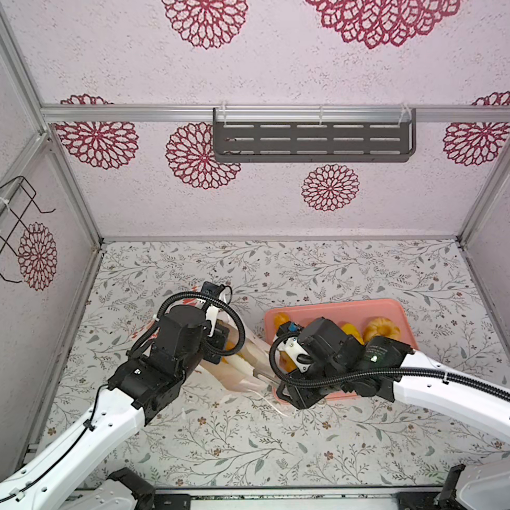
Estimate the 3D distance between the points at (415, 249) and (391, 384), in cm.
79.2
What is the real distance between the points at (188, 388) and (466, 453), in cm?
63.0
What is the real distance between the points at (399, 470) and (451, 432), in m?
0.152
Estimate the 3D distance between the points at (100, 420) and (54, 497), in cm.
9.1
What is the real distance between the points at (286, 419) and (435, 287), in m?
0.581
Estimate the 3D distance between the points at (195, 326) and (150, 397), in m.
0.116
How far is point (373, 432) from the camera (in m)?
0.865
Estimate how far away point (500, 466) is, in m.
0.568
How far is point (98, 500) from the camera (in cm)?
58.9
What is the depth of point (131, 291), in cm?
111.5
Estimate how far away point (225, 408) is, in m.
0.899
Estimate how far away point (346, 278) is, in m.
1.145
